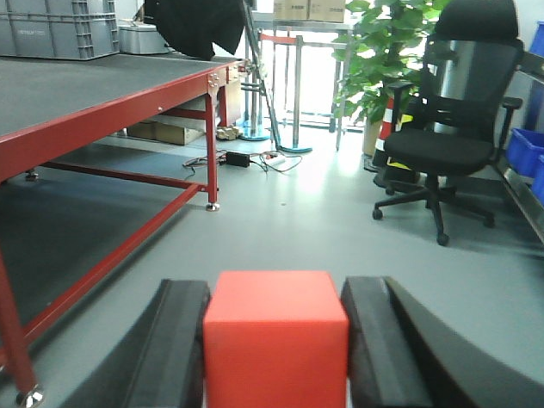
The black office chair at pixel <452, 127> and the green plant at pixel <374, 58>: how much farther off is the second one in metres?
Answer:
0.52 metres.
Depth comparison between the spot at pixel <240, 266> and the spot at pixel <234, 176>: which is farther?
Answer:
The spot at pixel <234, 176>.
State how much farther from the camera the grey floor at pixel <297, 222> is than the red table at pixel <100, 119>. In metres, please.
Answer:
0.96 metres.
Estimate the extra distance from the camera to the spot at pixel <217, 28> compared with the magnetic block at pixel <275, 343>. In metres, please.
Answer:
2.26 metres.
From this vantage point, how far off is the spot at pixel <351, 289> in metres?
Answer:
0.10 metres.
As seen in the photo, which lies farther from the camera: the spot at pixel <340, 47> or the spot at pixel <371, 349>?
Answer:
The spot at pixel <340, 47>.
What is the distance between the camera and the spot at pixel <159, 312> in metres?
Answer:
0.09 metres.
